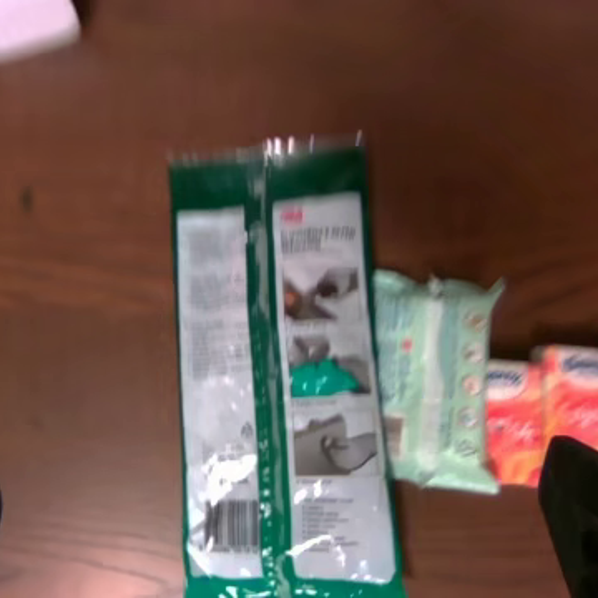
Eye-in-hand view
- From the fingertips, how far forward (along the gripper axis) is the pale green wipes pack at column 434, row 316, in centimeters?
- 22.5 cm
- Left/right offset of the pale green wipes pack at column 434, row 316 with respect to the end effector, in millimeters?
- right by 107 mm
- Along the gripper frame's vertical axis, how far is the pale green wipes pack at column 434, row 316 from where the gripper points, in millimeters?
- down by 77 mm
